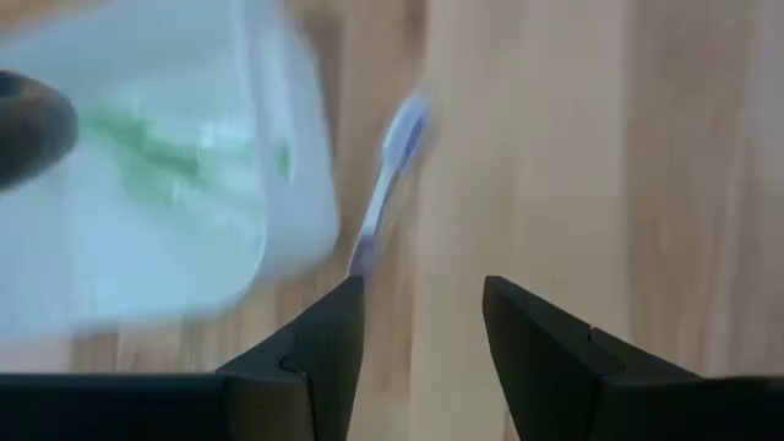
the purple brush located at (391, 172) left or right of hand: Left
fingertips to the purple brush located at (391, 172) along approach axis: 9.5 cm
